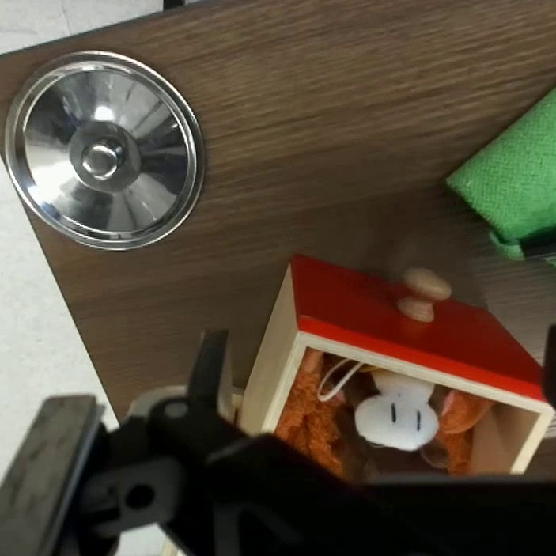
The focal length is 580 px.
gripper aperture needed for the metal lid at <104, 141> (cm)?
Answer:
10 centimetres
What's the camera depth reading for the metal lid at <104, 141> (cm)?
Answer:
29 centimetres
